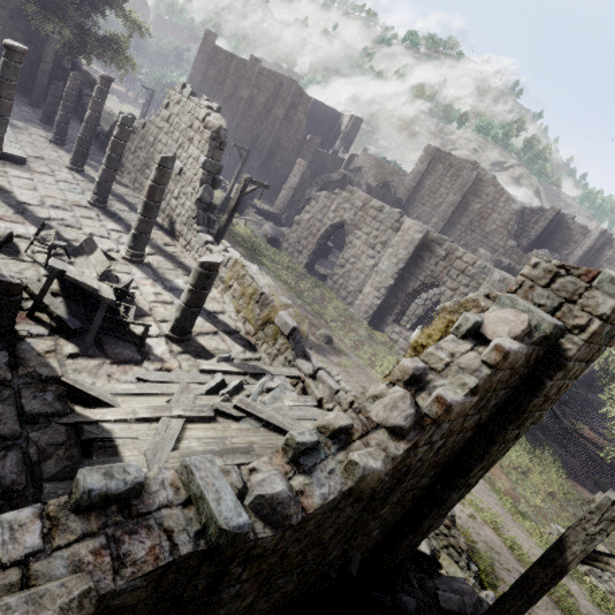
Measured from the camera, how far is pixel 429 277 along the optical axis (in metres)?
21.8

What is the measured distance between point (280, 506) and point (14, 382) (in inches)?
195

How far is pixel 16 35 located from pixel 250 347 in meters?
24.4

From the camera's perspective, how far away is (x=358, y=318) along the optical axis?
23939 mm

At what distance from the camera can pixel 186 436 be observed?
7087mm

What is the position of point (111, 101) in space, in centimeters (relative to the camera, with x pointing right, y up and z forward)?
(-2833, 2973, 5700)

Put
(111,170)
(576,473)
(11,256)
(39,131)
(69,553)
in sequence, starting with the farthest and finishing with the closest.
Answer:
(576,473) > (39,131) > (111,170) > (11,256) > (69,553)

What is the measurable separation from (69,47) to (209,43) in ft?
60.7

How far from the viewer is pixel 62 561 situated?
3.21 metres

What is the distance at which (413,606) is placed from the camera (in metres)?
8.96

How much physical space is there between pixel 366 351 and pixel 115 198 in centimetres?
1268

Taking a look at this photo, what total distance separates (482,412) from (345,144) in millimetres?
49971

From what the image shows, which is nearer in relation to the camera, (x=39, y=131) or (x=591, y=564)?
(x=591, y=564)

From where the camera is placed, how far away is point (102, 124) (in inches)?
1476

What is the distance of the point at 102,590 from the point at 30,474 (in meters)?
3.24

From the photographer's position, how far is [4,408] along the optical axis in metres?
6.18

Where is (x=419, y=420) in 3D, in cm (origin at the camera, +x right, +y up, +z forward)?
(136, -138, 573)

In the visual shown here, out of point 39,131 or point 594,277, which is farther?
point 39,131

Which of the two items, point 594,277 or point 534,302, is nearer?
point 594,277

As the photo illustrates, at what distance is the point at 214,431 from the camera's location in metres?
7.42

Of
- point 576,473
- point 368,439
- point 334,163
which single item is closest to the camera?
point 368,439

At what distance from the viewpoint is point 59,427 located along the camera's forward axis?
6.47m

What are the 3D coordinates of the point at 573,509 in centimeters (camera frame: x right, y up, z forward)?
(943, -711, 1734)
